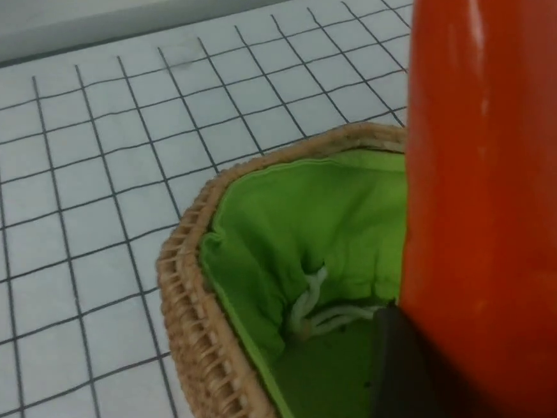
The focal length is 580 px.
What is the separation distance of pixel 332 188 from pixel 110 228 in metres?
0.192

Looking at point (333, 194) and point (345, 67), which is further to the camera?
point (345, 67)

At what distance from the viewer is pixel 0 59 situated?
2.052 feet

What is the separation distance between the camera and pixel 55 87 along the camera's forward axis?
1.835 feet

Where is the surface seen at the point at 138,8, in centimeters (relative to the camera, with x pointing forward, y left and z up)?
(64.7, 15.6, 22.3)

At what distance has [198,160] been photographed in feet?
1.547

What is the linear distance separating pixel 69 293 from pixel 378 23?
41.9 cm

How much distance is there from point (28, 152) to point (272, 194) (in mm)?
291

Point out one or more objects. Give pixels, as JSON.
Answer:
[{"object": "carrot", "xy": [491, 195]}, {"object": "basket", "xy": [191, 316]}]

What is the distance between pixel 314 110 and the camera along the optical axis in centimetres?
51.2

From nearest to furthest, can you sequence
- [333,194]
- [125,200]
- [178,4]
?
[333,194] < [125,200] < [178,4]

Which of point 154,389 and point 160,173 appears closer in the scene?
point 154,389

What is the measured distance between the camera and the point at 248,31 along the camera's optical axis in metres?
0.617

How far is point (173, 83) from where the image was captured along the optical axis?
1.820 feet

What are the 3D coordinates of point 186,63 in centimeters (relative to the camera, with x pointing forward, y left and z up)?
(57.9, 9.2, 14.5)

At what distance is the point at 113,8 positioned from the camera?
0.640 metres

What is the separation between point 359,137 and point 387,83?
0.808 ft

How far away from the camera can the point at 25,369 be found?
0.347 m
